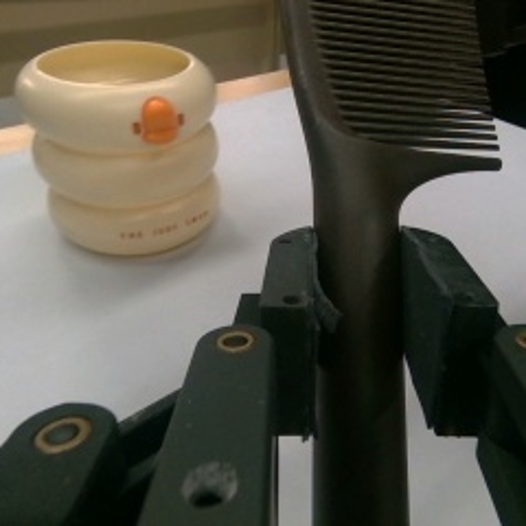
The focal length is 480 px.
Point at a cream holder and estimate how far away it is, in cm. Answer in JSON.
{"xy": [112, 95], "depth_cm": 22.2}
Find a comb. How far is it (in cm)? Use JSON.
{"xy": [382, 53], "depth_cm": 10.0}
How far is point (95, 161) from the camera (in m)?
0.241
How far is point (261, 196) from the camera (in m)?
0.347
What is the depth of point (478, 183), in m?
0.386
